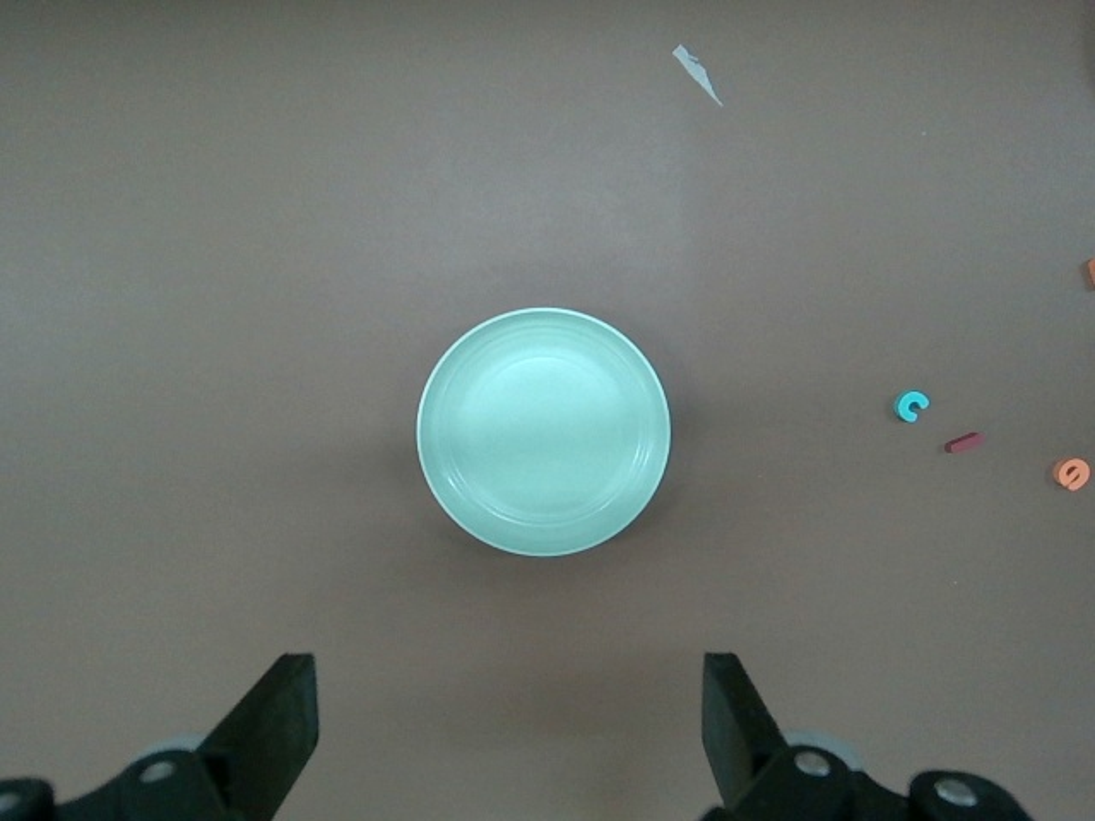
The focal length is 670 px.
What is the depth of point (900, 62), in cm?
50.1
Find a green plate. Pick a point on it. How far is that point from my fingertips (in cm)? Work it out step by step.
Where the fingertips would meet: pixel (511, 668), depth ~ 16.4 cm
Green plate: pixel (541, 411), depth ~ 54.0 cm
Forward = object depth - fingertip depth = 54.0 - 16.4 = 37.6 cm
Right of the fingertips ~ 0.1 cm
Down from the fingertips ~ -6.8 cm
Straight-line distance = sqrt(forward**2 + right**2 + down**2) = sqrt(37.6**2 + 0.1**2 + (-6.8)**2) = 38.2 cm
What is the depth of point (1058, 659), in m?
0.583
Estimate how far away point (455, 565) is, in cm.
56.4
